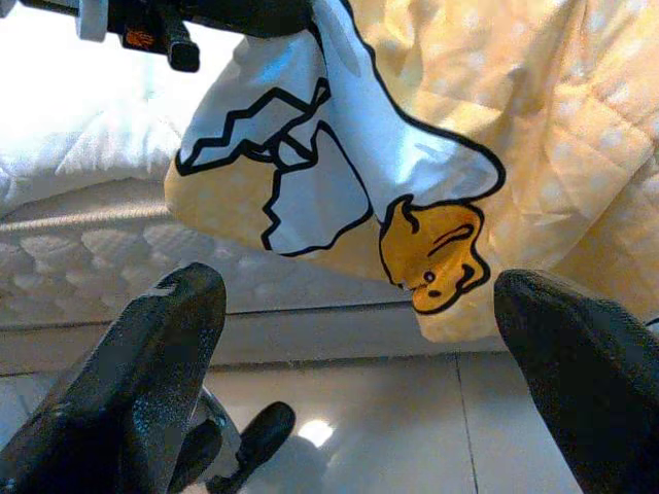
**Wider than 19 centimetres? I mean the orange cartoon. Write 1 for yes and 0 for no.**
0

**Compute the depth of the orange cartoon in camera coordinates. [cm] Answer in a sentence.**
The camera's distance to the orange cartoon comes out to 35.8 centimetres.

